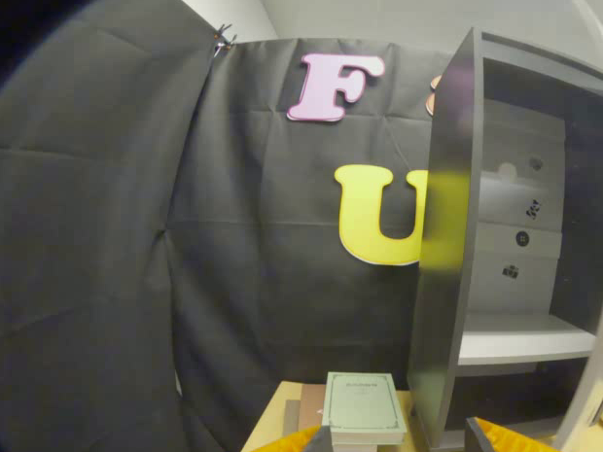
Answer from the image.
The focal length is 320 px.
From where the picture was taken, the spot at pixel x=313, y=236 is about 92.8 centimeters away.
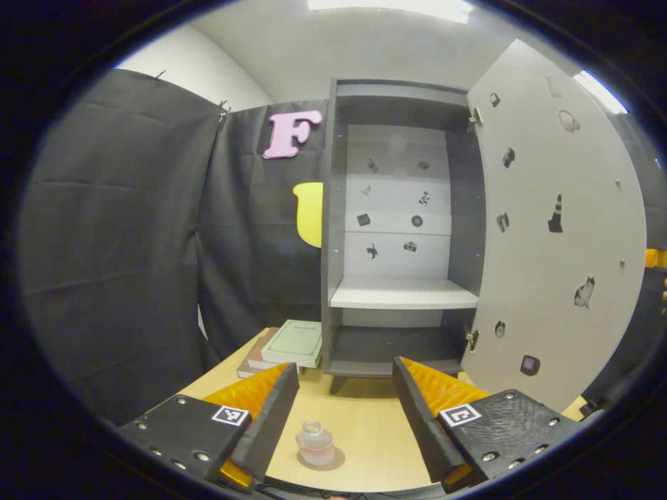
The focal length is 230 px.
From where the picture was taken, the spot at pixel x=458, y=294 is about 52.1 centimeters away.
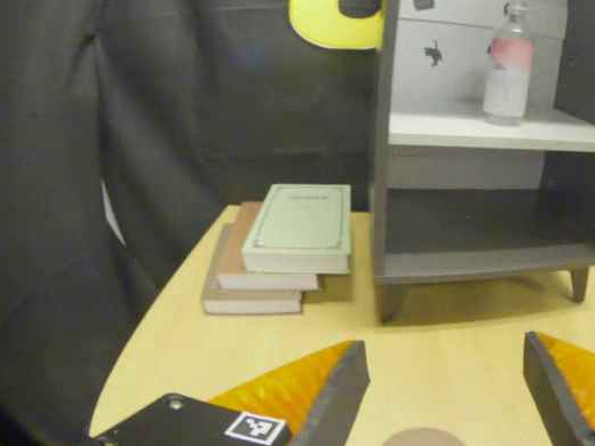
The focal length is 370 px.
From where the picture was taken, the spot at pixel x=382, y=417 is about 43.3 centimeters away.
